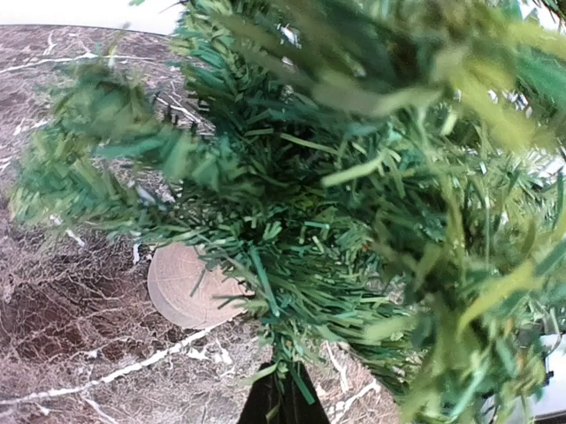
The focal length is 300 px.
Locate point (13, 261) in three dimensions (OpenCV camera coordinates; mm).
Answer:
(-238, 44, 202)

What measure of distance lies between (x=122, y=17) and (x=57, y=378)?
543 millimetres

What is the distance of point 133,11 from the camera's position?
16.09 inches

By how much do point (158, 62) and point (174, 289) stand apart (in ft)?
1.143

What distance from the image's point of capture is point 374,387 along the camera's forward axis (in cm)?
32.7

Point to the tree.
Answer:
[354, 177]

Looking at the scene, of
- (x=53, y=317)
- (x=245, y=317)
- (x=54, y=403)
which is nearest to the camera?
(x=54, y=403)

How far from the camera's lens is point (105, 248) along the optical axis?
25.8 cm

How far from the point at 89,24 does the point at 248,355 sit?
0.572 metres

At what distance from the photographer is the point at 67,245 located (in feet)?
0.783

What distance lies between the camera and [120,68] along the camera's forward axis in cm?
36.7

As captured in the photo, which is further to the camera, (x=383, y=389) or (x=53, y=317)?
(x=383, y=389)

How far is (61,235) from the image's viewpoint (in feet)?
0.785

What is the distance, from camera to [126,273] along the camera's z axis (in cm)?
25.8

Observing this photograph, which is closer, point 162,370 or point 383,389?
point 162,370

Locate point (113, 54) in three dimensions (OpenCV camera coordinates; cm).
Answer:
(-24.4, -24.0, 37.0)

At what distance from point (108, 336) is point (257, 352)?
14.7 centimetres

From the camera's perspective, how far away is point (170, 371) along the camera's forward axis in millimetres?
236
